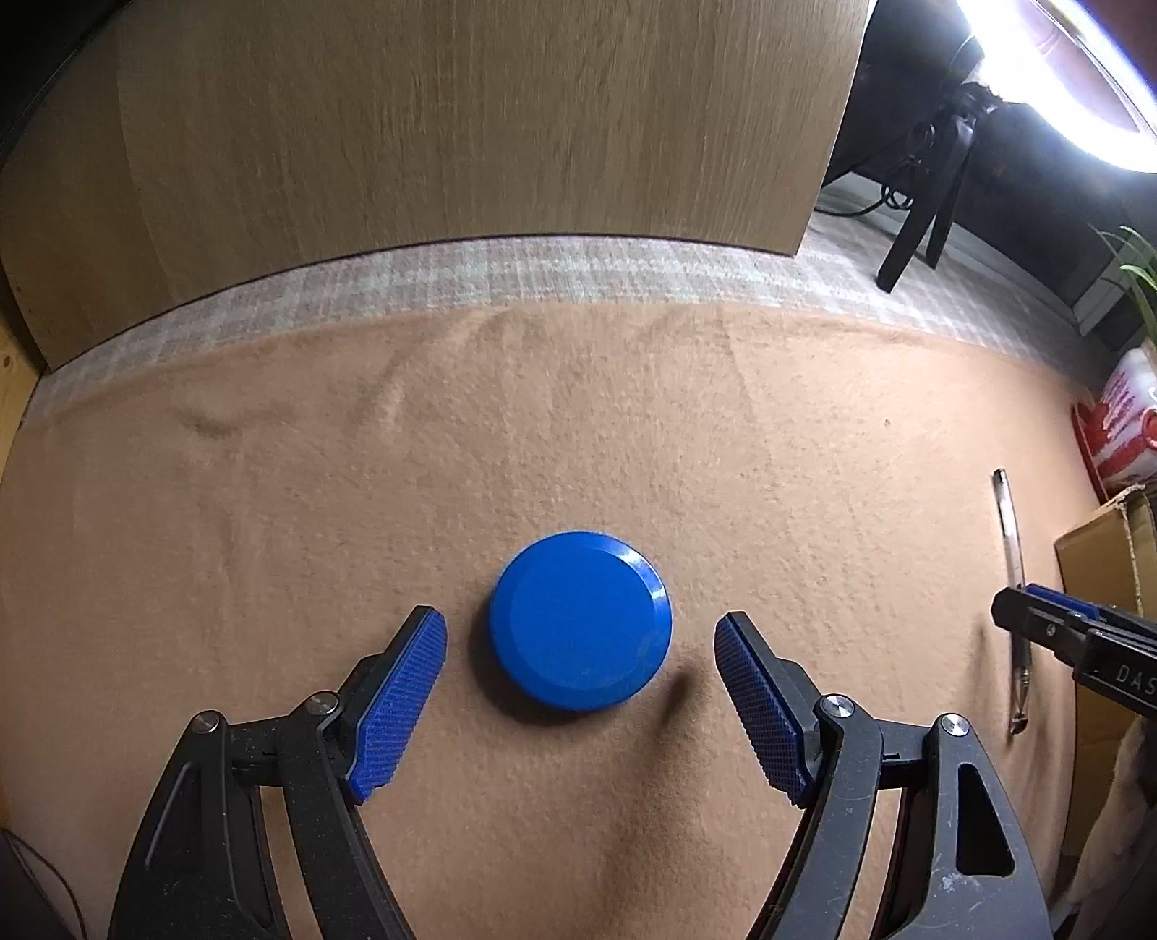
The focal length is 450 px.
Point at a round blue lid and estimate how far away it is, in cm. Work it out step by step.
Pixel: (581, 620)
Edge pixels: (515, 557), (644, 686)
Size in pixels = √((644 - 515)² + (686 - 557)²) = 182 px
True size ≈ 5.0 cm
Distance = focal length × true size / size in pixels = 450 × 5.0 / 182 = 12.4 cm
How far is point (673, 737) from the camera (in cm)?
11.5
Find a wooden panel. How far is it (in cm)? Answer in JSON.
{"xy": [434, 124], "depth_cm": 13.7}
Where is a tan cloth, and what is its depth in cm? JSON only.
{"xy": [651, 434], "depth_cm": 15.5}
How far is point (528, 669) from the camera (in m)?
0.108
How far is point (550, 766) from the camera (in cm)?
10.8
